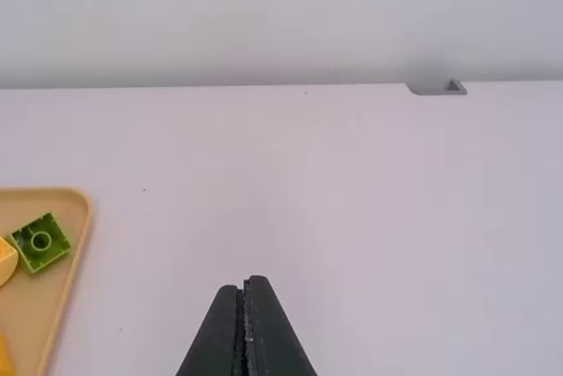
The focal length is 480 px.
1. If the image is split into two equal columns numbered 0 and 1 from the right, which holds the small dark green block at pixel (41, 241), column 1 or column 0?
column 1
2. Would shifting the gripper to the right, as the camera sees it, shrink its sideways misalignment with the small dark green block at pixel (41, 241)?
no
